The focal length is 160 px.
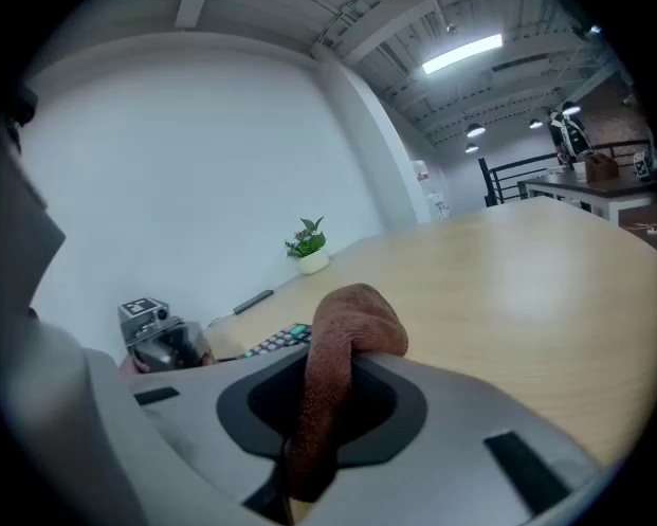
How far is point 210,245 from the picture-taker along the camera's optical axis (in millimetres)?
526

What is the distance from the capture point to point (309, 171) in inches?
34.59

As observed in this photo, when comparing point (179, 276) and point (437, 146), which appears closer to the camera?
point (179, 276)

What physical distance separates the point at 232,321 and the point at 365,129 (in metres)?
1.651

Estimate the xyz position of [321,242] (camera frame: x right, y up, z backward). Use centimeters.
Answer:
(-3.1, 8.5, -66.9)

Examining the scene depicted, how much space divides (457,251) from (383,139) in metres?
1.305

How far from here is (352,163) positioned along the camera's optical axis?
1.178 meters

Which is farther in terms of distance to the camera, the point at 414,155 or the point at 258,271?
the point at 414,155

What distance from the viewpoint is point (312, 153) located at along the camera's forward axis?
91.1cm

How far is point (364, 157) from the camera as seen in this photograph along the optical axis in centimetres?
125.4

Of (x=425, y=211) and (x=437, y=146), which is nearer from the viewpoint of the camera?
(x=425, y=211)

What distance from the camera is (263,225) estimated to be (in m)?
0.677

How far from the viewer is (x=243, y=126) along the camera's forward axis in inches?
24.73

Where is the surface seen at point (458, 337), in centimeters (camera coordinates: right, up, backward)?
(13.2, -7.5, -12.6)

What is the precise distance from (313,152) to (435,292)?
1.074 meters

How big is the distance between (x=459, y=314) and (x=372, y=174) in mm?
1438

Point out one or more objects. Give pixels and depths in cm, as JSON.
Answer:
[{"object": "cloth", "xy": [345, 333], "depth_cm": 9.0}]

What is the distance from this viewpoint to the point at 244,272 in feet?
1.981
